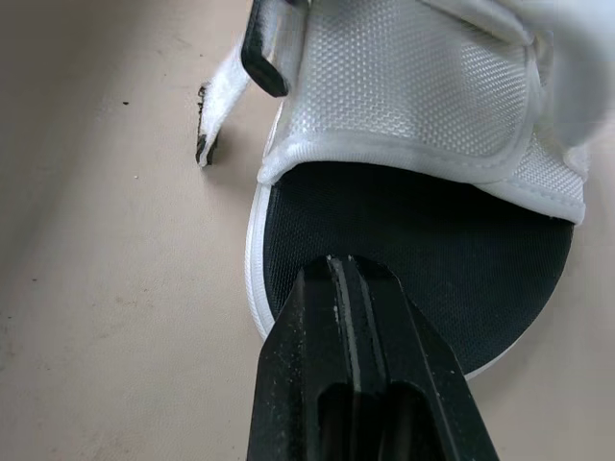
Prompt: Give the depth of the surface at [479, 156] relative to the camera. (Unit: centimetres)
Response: 9.7 cm

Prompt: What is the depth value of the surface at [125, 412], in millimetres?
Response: 99 mm

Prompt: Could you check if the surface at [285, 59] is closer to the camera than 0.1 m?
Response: Yes

